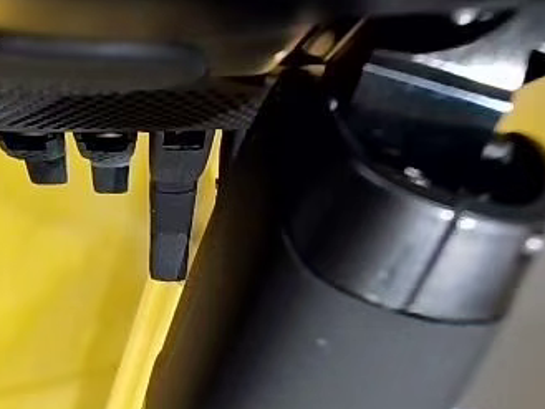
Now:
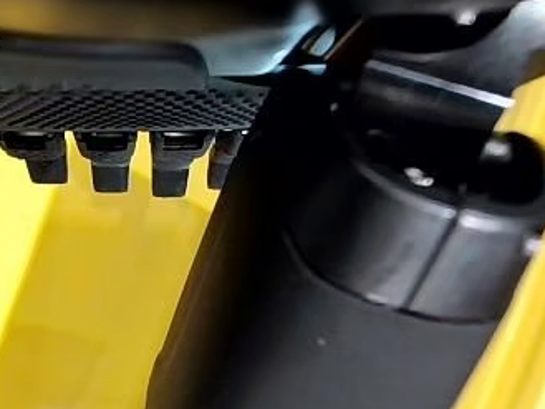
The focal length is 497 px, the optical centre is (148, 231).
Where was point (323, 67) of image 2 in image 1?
on the gripper
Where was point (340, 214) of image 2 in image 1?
on the gripper
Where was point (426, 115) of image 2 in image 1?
on the gripper
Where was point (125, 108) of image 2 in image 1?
on the gripper
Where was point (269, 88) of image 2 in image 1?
on the gripper
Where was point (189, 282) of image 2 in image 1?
on the gripper
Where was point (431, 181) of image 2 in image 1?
on the gripper
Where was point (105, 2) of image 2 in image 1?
on the gripper
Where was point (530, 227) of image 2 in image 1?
on the gripper
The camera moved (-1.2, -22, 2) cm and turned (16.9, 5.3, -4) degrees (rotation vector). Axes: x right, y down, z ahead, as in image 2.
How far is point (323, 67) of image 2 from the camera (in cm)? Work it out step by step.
Same point in image 1: it moves with the camera, so can't triangulate
Depth by eye: about 6.0 cm
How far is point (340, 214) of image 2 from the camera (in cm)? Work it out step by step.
Same point in image 1: it moves with the camera, so can't triangulate
Depth by eye: about 5.5 cm
